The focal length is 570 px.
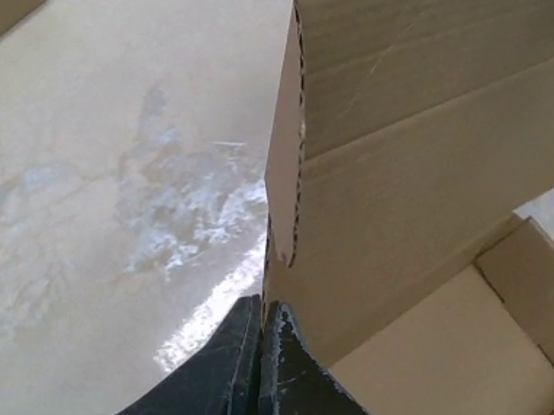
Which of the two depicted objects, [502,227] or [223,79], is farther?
[223,79]

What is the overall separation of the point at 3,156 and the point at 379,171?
242mm

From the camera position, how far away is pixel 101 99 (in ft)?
1.13

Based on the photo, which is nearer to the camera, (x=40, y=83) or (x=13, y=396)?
(x=13, y=396)

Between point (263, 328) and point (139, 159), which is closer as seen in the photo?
point (263, 328)

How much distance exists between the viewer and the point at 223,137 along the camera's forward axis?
344mm

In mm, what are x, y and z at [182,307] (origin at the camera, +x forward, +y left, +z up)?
(307, 50, -54)

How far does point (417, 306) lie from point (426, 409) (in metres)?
0.05

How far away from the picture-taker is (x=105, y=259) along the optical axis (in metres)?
0.31

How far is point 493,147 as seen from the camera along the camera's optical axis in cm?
21.8

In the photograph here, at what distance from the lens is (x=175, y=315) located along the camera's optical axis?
1.002 feet

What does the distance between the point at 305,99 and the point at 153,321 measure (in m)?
0.21

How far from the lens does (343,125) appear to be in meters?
0.15

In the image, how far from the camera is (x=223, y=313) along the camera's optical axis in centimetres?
30.8

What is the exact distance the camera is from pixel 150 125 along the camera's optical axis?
0.34 meters

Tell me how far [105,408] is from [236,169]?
0.15 m

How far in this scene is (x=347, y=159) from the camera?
0.16 m

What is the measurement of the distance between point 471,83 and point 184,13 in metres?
0.24

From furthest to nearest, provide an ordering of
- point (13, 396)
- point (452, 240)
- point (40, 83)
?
point (40, 83) → point (13, 396) → point (452, 240)

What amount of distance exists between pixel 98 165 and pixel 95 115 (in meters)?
0.03

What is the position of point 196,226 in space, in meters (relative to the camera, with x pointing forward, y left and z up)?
(0.323, 0.046, -0.011)

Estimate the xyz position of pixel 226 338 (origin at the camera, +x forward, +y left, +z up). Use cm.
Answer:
(11.3, 1.0, -2.6)

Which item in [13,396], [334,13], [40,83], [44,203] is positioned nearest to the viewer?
[334,13]
